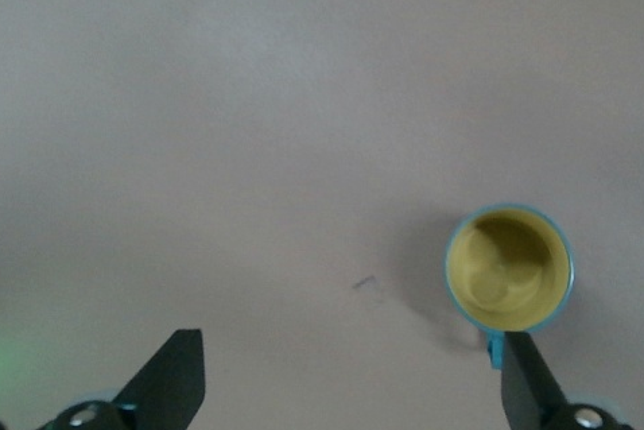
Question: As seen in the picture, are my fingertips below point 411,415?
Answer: No.

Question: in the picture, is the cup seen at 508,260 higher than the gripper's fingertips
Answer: Yes.

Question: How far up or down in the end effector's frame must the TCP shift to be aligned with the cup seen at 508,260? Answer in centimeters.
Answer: 2.2 centimeters down.

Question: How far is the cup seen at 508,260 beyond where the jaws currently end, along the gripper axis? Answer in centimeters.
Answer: 19.9 centimeters.

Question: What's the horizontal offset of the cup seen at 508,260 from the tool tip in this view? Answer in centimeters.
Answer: 9.6 centimeters to the right.

